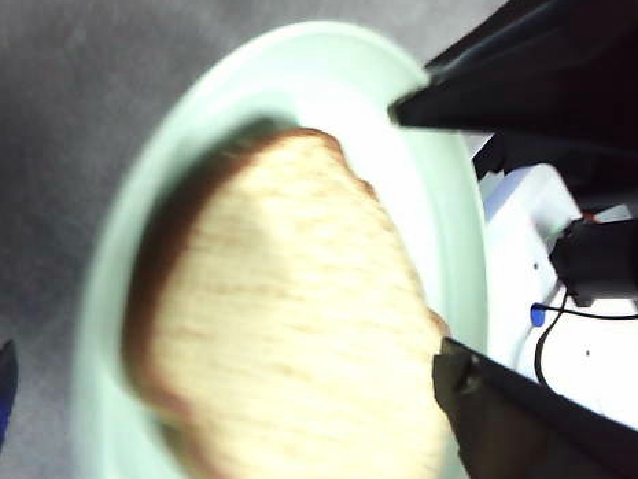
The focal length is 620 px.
- Robot, how far forward along the gripper's axis is the plate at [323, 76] from your fingertips? Give it in centimeters.
- 8.3 centimeters more.
- Robot, how far forward along the gripper's axis is the bread from your fingertips? Give it in centimeters.
- 2.8 centimeters more.
- Across and up/down, how far is the plate from where the TCP is pointing? Give it in centimeters.
- About 3.0 centimeters right and 5.0 centimeters up.
- Tell me whether the bread is left or right of the end effector.
- Right for the bread.
